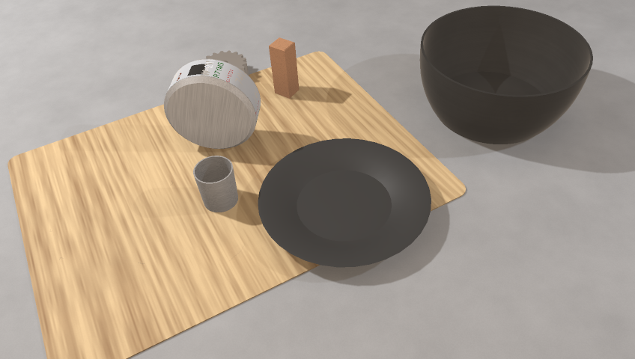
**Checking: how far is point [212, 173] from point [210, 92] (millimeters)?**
71

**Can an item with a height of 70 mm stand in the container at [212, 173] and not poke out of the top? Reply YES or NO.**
NO

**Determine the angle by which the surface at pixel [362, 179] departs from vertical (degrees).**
90

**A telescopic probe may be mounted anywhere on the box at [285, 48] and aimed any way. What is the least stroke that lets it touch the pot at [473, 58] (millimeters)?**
124

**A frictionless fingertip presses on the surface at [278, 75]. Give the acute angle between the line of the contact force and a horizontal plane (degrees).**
0

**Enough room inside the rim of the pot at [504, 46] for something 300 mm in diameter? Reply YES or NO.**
NO

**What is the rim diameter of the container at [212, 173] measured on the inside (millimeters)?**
31

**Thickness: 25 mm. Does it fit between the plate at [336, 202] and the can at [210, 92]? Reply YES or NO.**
YES

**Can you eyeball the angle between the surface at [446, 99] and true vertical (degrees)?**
7

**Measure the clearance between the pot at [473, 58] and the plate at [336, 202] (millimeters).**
59

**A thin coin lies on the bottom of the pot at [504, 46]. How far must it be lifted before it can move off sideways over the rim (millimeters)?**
67

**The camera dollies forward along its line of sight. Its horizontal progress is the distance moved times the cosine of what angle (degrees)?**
46

